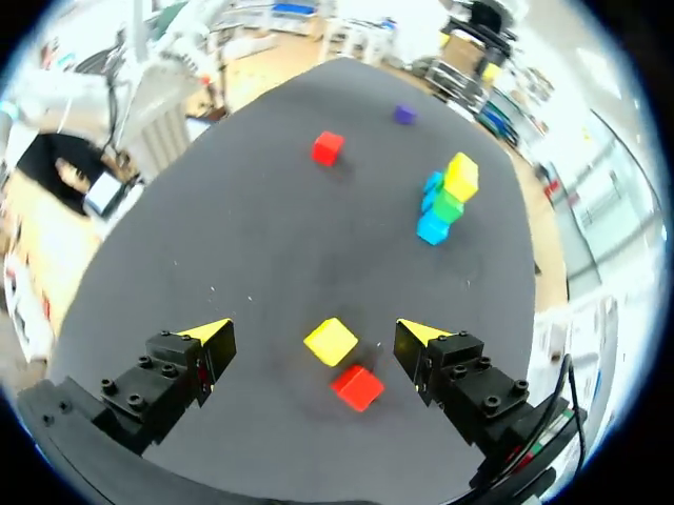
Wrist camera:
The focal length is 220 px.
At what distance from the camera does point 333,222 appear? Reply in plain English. The depth is 252 millimetres.
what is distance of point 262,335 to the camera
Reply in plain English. 186 millimetres or so.
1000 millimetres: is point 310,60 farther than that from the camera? Yes
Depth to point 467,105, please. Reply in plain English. Its depth is about 1764 millimetres.
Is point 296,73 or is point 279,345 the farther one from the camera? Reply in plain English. I think point 296,73.
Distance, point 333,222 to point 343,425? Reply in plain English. About 220 millimetres, straight-line.
